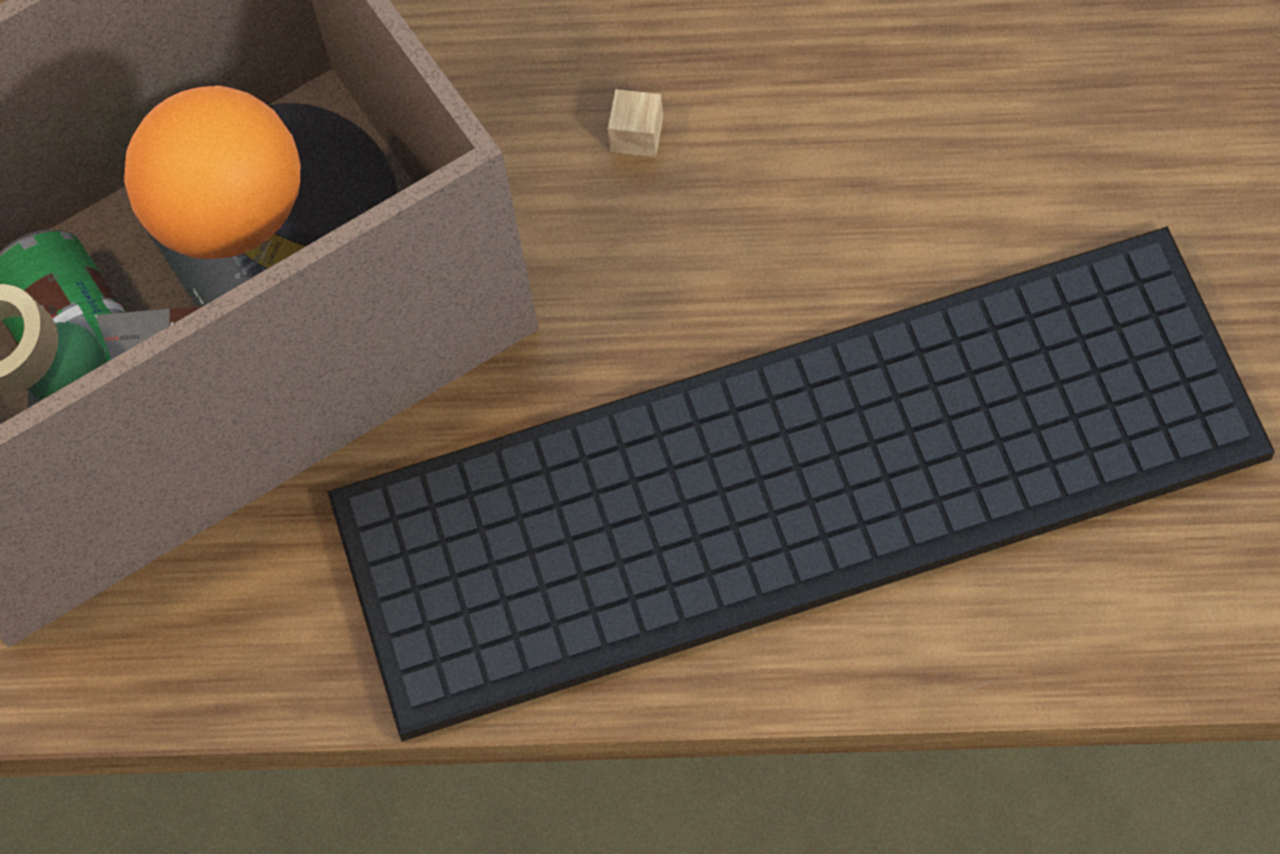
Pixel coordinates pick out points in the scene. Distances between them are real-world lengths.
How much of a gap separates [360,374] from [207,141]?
0.148m

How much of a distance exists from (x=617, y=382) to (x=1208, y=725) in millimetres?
327

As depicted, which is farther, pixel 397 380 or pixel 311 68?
pixel 311 68

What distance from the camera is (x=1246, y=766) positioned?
1861 mm

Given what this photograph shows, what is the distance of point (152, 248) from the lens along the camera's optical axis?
1.313 meters

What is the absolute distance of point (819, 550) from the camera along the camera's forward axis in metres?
1.206

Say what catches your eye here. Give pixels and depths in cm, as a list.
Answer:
- block (635, 123): 130.3 cm

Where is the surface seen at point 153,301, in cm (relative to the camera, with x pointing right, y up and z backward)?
(-24.6, 6.3, -130.0)

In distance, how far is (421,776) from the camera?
1895 millimetres

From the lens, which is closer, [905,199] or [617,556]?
[617,556]

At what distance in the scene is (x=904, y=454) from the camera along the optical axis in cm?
122.4

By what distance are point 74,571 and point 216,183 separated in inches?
8.24

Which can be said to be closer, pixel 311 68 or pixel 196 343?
pixel 196 343

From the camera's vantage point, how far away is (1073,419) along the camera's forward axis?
1230 mm

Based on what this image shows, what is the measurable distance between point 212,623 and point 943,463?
357mm

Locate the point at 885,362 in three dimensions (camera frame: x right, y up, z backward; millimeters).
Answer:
(119, 31, -1248)

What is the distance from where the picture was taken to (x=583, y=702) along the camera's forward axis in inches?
47.20

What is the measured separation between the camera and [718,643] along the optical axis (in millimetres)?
1207
